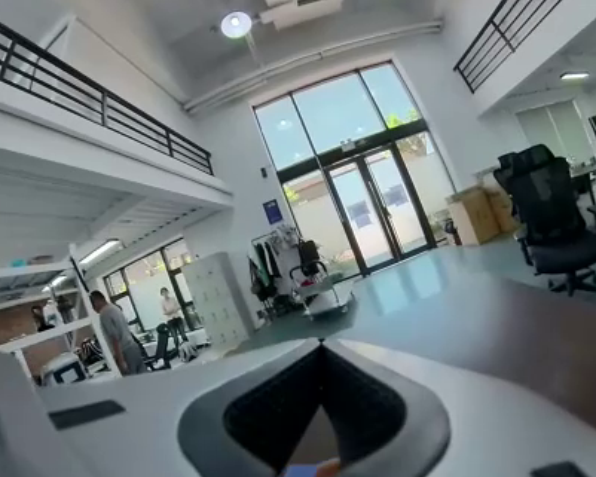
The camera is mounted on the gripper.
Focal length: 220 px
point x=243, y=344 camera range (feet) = 14.5
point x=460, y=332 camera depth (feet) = 1.8
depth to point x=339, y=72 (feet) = 16.7
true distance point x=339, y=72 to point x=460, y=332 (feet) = 21.7
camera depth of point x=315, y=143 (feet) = 17.4
